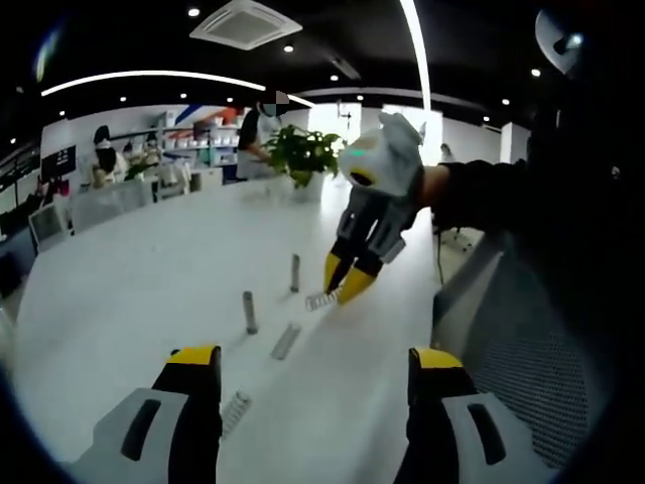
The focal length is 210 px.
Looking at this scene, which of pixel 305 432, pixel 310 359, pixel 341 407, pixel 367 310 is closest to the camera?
pixel 305 432

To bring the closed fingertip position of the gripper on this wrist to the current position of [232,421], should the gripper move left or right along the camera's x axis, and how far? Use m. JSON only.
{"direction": "left", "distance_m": 0.082}

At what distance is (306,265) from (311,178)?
0.523 m

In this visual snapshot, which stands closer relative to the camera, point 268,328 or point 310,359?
point 310,359

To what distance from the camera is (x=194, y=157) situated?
3.561 m

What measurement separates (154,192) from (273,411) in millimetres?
2927

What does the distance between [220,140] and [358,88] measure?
122.07 inches

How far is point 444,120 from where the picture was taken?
3.302m

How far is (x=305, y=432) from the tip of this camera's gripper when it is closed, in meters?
0.105

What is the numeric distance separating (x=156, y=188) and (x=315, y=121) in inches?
156.83

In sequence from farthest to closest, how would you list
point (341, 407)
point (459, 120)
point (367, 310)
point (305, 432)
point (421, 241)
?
point (459, 120) → point (421, 241) → point (367, 310) → point (341, 407) → point (305, 432)

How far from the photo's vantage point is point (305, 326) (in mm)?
264

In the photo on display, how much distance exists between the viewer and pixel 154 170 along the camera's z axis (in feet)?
6.609

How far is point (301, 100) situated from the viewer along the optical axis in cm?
445.5

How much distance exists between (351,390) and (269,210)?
660mm

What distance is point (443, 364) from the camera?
0.079m

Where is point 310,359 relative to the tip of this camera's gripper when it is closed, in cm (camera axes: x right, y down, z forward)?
(-1.3, 6.3, 10.0)

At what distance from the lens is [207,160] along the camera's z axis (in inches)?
141.30

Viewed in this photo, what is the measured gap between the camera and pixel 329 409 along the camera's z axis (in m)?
0.160

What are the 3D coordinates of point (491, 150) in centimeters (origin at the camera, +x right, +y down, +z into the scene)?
(356.6, -206.1, 301.0)

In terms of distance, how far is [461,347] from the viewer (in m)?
0.216

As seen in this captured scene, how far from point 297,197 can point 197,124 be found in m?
3.945

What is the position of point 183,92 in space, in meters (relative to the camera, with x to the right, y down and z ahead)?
(-2.930, -3.403, 2.957)

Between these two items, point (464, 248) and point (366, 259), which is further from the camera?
point (464, 248)

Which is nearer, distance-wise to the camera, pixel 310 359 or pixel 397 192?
pixel 397 192

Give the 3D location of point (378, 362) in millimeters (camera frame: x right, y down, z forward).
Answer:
(67, 129, 215)

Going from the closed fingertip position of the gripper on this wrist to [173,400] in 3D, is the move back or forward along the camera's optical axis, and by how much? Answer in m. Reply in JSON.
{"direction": "back", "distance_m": 0.064}
